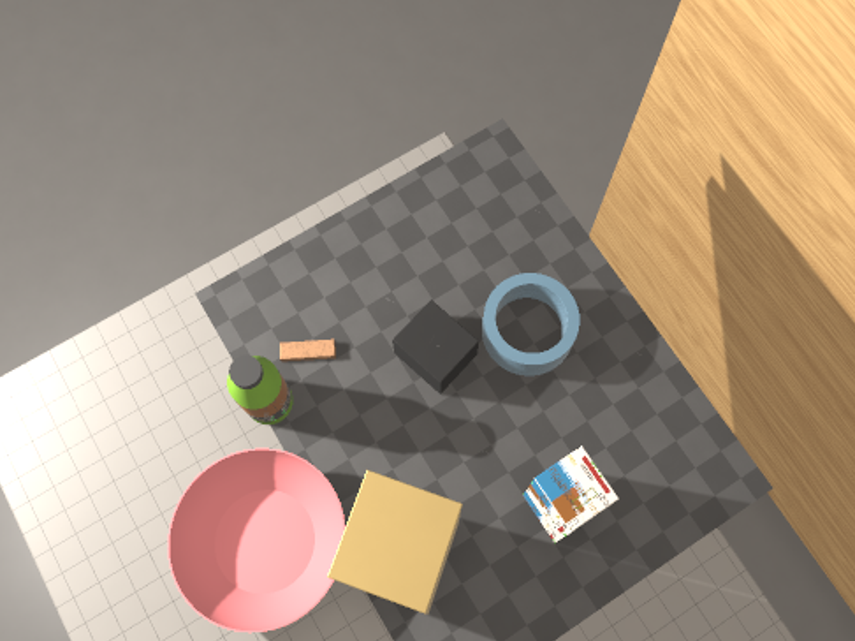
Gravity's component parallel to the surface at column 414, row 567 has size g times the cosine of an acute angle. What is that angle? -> 90 degrees
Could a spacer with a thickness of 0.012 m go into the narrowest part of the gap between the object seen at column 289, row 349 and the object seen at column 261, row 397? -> yep
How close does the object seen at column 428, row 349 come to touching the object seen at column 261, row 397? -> 0.117 m
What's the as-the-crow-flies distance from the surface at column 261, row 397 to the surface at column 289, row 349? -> 0.118 m
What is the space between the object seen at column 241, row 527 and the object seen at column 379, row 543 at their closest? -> 0.009 m
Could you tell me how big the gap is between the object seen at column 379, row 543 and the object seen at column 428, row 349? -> 0.121 m
